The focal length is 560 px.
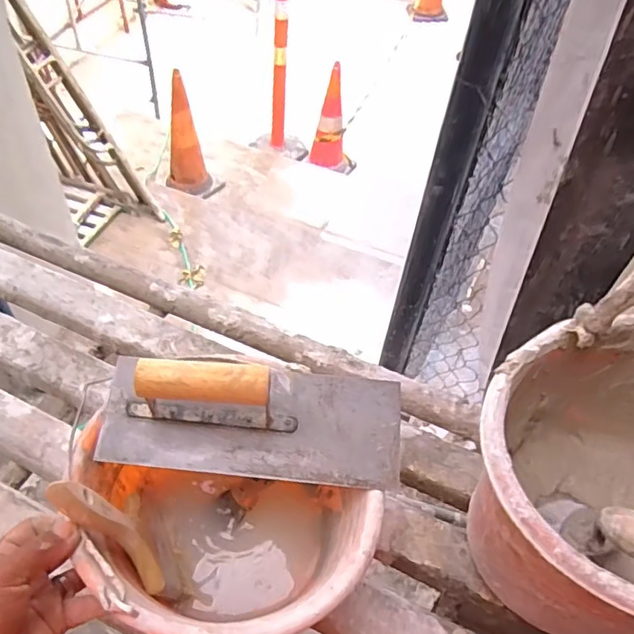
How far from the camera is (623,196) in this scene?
4.204 ft

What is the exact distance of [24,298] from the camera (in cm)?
74.5

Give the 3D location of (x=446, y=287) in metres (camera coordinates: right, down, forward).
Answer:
(0.360, -0.063, 1.706)

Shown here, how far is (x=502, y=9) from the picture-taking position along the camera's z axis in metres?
1.180

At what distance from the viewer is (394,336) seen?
1.789m

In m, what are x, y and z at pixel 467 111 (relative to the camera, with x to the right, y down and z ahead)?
(0.297, -0.400, 1.300)

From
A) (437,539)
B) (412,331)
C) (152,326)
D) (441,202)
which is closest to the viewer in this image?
(437,539)

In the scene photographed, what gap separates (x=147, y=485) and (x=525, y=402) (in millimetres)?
364

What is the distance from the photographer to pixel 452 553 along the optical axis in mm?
555

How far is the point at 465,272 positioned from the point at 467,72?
0.549 metres

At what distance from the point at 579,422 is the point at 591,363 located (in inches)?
3.29

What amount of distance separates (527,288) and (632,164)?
1.071 ft

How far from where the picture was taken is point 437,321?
5.733ft

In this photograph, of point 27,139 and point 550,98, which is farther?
point 27,139

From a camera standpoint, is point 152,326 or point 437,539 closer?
point 437,539

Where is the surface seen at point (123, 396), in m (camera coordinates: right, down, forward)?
(-0.168, 0.070, 0.460)

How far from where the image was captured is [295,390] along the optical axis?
18.67 inches

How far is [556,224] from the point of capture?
1379mm

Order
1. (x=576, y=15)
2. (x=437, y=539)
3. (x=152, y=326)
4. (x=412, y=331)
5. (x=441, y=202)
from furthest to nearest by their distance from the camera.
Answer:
(x=412, y=331) > (x=441, y=202) > (x=576, y=15) > (x=152, y=326) > (x=437, y=539)

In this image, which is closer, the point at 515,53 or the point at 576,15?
the point at 576,15

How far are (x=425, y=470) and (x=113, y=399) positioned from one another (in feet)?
1.146

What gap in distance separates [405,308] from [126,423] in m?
1.319

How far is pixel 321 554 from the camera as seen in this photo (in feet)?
1.590
